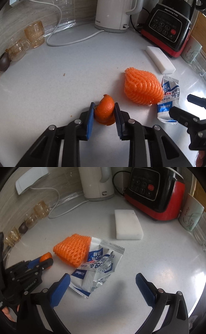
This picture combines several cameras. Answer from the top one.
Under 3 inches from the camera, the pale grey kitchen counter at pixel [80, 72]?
No
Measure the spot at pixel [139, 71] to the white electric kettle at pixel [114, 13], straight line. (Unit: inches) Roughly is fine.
10 inches
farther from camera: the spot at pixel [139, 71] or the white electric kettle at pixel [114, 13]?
The white electric kettle at pixel [114, 13]
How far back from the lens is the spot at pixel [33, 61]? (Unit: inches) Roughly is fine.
7 inches
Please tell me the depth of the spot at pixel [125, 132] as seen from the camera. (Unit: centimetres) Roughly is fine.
7 centimetres
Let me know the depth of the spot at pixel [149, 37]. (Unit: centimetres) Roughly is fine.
27 centimetres
